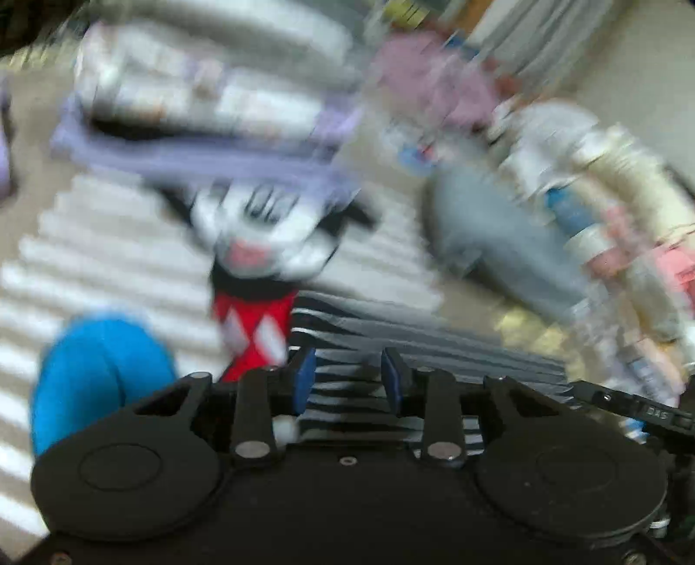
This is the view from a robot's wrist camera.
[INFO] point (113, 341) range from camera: 12 centimetres
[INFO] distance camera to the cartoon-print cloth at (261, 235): 21 centimetres
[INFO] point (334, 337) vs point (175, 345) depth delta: 3 centimetres
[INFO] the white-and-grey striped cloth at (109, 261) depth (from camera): 14 centimetres
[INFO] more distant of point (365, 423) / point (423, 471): point (365, 423)
